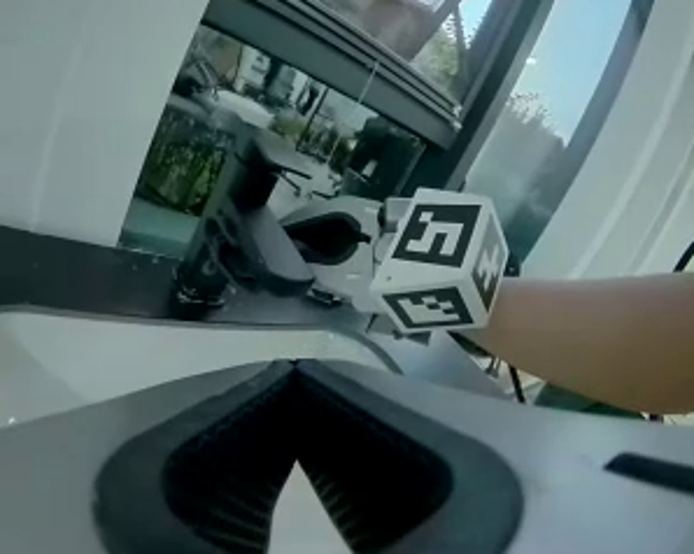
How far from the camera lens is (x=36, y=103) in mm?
218

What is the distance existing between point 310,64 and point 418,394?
0.671 metres

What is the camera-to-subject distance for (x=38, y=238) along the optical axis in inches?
10.66

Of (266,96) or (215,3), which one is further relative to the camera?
(266,96)

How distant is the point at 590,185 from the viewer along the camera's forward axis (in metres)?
1.389

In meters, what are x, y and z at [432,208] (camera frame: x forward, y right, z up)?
(0.251, 0.062, 0.048)

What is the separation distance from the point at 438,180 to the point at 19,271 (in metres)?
0.973

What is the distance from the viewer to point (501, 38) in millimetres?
805

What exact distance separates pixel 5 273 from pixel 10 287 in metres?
0.017

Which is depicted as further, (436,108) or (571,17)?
(571,17)

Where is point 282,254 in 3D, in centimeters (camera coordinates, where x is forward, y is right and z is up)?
(28.2, -5.1, 1.7)

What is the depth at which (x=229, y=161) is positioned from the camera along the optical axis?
0.295 metres

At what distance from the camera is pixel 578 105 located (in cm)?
131.6

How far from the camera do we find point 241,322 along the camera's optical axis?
373 mm

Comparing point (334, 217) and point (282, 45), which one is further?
point (282, 45)

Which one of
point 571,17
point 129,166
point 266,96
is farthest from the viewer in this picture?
point 571,17

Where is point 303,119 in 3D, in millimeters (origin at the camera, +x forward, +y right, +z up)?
(784, -98, 375)

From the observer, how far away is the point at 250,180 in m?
0.287

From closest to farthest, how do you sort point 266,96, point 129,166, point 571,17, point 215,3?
point 129,166
point 215,3
point 266,96
point 571,17

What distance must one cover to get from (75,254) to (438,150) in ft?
3.059

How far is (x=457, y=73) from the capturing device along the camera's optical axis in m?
0.846

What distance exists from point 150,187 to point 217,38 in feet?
1.366

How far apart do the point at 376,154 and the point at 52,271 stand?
884mm
